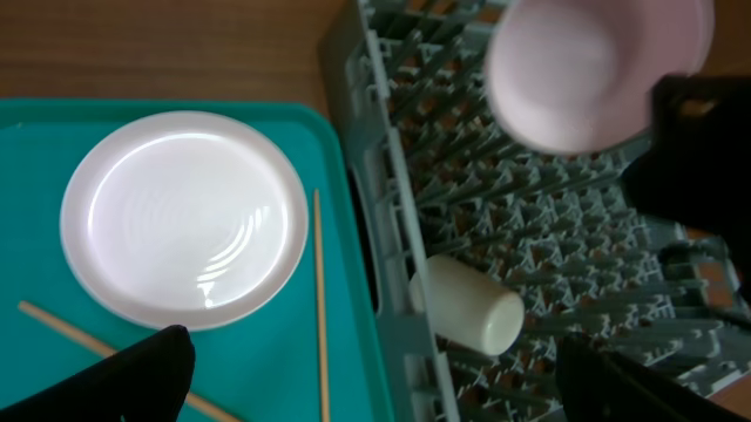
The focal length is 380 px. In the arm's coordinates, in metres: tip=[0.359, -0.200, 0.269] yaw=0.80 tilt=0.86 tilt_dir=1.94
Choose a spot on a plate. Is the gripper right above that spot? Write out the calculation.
Plate: at (183, 215)
Spot straight below the gripper: (236, 333)
Offset right in the picture ≈ -0.055 m
Offset up in the picture ≈ 0.097 m
Picture right, in the arm's axes = (cos(yaw), sin(yaw)) = (cos(0.80), sin(0.80)) = (0.697, 0.717)
Picture up, in the arm's axes = (-sin(yaw), cos(yaw)) = (-0.717, 0.697)
Move = offset right × picture right + offset up × picture up = -0.055 × (0.697, 0.717) + 0.097 × (-0.717, 0.697) = (-0.108, 0.028) m
Target = tip + move = (0.359, -0.200) + (-0.108, 0.028) = (0.251, -0.172) m
Length of the move = √((-0.108)² + 0.028²) = 0.112 m
Lined up (within 0.02 m)? 0.112 ≥ 0.02, so no
